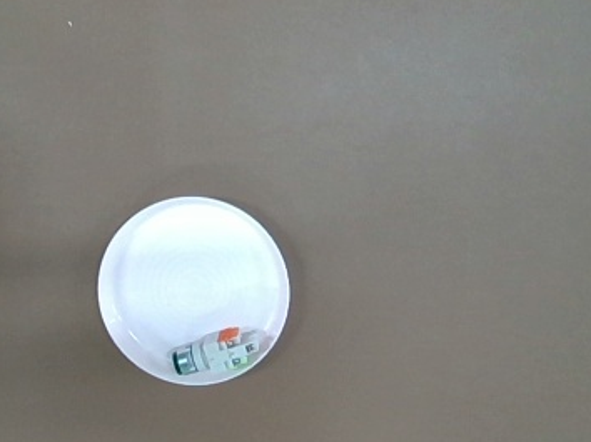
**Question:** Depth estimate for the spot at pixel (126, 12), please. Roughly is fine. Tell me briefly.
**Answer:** That's 24 inches.

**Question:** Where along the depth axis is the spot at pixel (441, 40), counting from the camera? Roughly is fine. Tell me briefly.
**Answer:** I'd estimate 24 inches.

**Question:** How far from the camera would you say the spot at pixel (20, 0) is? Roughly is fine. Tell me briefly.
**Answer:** Looks like 23 inches.

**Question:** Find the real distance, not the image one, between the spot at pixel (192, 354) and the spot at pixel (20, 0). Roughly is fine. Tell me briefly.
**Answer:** Best guess: 15 inches.

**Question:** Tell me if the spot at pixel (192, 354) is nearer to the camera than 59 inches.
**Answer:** yes

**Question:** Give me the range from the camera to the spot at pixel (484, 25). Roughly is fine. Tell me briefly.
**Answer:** It's 24 inches away.

